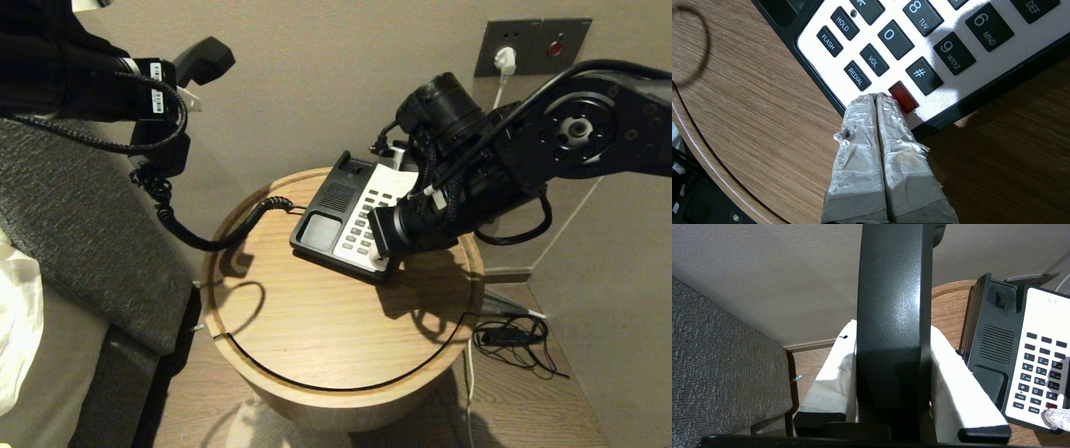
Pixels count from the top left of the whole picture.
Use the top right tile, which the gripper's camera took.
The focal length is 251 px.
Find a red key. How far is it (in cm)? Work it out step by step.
Location: (902, 97)
Edges: (894, 84), (912, 110)
Apparent size = sqrt((912 - 894)**2 + (110 - 84)**2) = 32 px
Actual size ~ 1.6 cm
Distance = focal length * actual size / apparent size = 251 * 1.6 / 32 = 12.6 cm
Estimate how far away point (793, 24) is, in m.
0.134
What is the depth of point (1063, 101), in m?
0.118
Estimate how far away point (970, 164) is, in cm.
14.6
